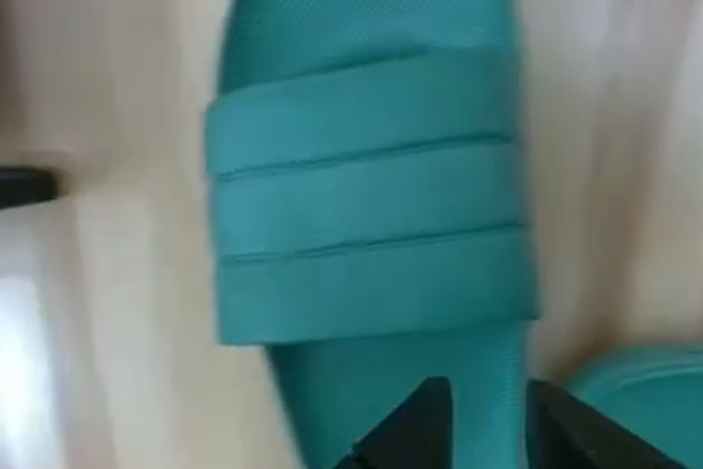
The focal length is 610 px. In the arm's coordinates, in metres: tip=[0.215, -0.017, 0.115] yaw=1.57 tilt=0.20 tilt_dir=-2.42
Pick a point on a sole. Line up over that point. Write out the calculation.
Sole: pixel (372, 217)
Where the gripper would land: (499, 331)
Error right in the picture ~ -0.033 m
Error up in the picture ~ 0.029 m
Picture right, in the arm's axes = (cos(yaw), sin(yaw)) = (cos(1.57), sin(1.57)) = (0.001, 1.000)
Picture up, in the arm's axes = (-sin(yaw), cos(yaw)) = (-1.000, 0.001)
Move = error right * picture right + error up * picture up = -0.033 * (0.001, 1.000) + 0.029 * (-1.000, 0.001) = (-0.029, -0.033) m
New position = tip + move = (0.215, -0.017) + (-0.029, -0.033) = (0.186, -0.050) m
Distance to move = sqrt((-0.029)**2 + (-0.033)**2) = 0.044 m
Already lined up (within 0.02 m)? 0.044 >= 0.02, so no
